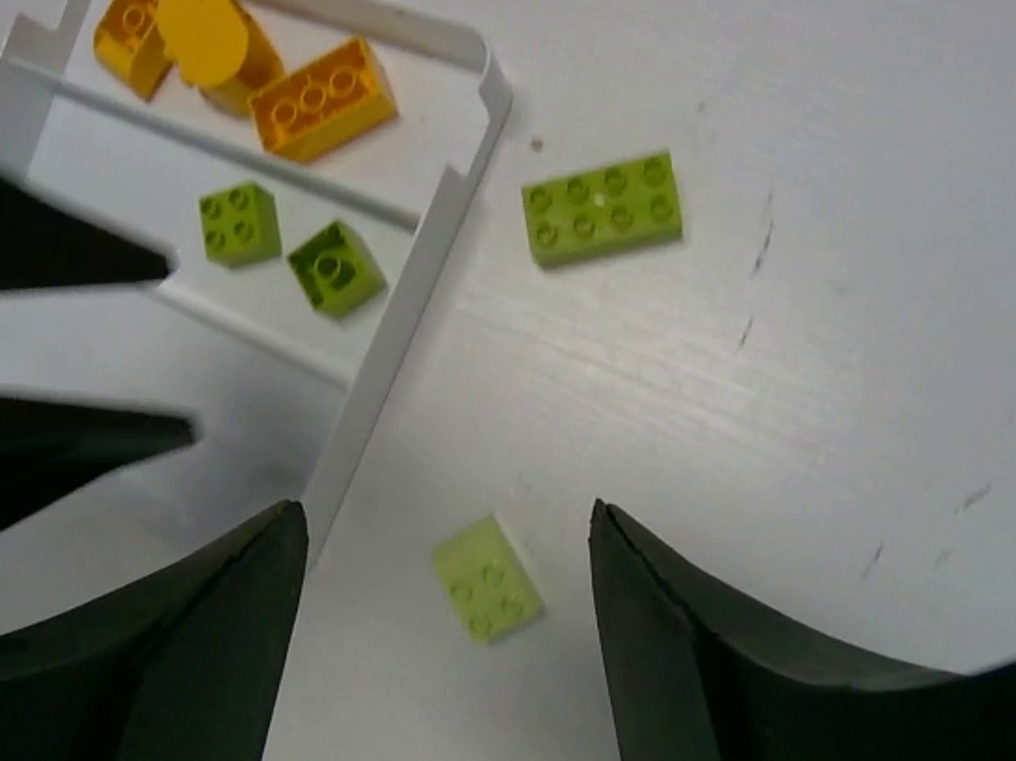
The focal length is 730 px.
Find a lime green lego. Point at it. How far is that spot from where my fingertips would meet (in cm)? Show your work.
Where the fingertips would meet: pixel (447, 520), depth ~ 14.9 cm
Lime green lego: pixel (620, 205), depth ~ 29.9 cm
Forward = object depth - fingertip depth = 29.9 - 14.9 = 15.0 cm
Right of the fingertips ~ 6.4 cm
Down from the fingertips ~ -11.2 cm
Straight-line distance = sqrt(forward**2 + right**2 + down**2) = sqrt(15.0**2 + 6.4**2 + (-11.2)**2) = 19.8 cm
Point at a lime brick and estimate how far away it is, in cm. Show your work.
Pixel: (240, 227)
Edges: (233, 187), (246, 264)
Span in pixels = sqrt((246 - 233)**2 + (264 - 187)**2) = 78 px
Physical span ~ 3.7 cm
Depth = focal length * physical span / span in pixels = 730 * 3.7 / 78 = 34.6 cm
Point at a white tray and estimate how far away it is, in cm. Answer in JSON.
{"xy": [285, 386], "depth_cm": 36.2}
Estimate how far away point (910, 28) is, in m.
0.290
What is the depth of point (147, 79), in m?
0.381
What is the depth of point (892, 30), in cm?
29.2
